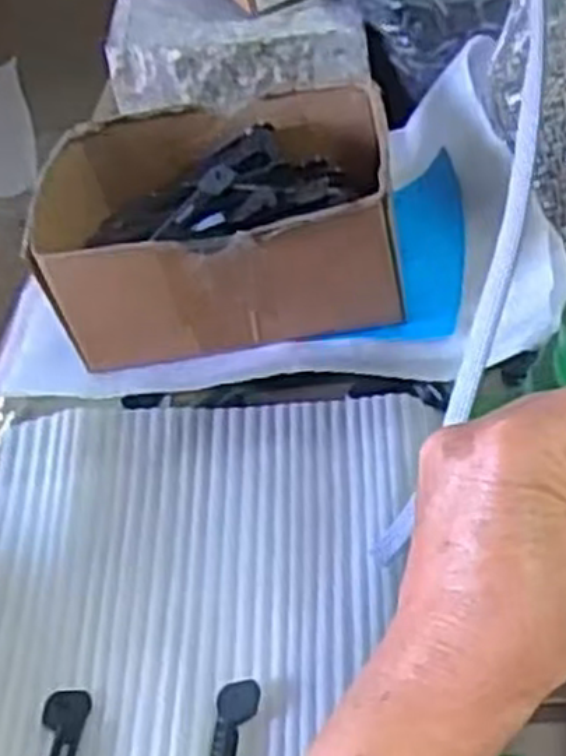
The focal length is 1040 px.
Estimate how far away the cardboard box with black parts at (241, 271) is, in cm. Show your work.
Edges: (25, 257), (390, 204)
Actual size: about 18.4 cm
Apparent size = sqrt((390 - 25)^2 + (257 - 204)^2) = 369 px
Distance from the camera = focal length * actual size / apparent size = 1040 * 18.4 / 369 = 51.9 cm
